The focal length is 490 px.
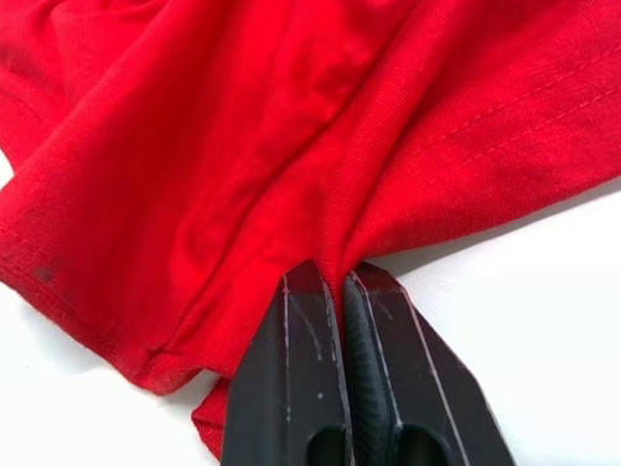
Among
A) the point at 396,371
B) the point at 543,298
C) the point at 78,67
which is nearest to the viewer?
the point at 396,371

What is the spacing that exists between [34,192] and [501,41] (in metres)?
0.094

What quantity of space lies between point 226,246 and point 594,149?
0.239 ft

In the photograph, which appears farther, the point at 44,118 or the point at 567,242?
the point at 44,118

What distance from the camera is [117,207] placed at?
0.334 feet

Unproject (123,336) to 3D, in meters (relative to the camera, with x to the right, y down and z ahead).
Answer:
(-0.041, 0.022, 0.103)

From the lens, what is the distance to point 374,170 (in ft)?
0.300

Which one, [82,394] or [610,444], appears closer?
[610,444]

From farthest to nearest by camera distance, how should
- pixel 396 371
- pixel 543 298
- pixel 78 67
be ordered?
pixel 78 67 > pixel 543 298 > pixel 396 371

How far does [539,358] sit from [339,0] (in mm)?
84

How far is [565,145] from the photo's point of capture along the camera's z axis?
0.290ft

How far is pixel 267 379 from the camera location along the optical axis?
0.206 feet

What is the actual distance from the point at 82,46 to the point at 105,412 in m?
0.101

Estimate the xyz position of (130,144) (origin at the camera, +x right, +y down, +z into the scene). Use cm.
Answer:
(-3.9, -1.9, 10.3)

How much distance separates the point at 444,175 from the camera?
91 millimetres

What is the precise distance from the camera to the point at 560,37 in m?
0.093

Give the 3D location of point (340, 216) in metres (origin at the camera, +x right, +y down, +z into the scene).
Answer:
(0.005, -0.003, 0.090)

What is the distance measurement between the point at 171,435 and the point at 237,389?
54 mm

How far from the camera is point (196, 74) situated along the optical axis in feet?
0.369

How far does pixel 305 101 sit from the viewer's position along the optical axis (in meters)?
0.108

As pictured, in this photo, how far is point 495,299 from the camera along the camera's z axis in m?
0.099

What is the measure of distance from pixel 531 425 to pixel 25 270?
97 mm
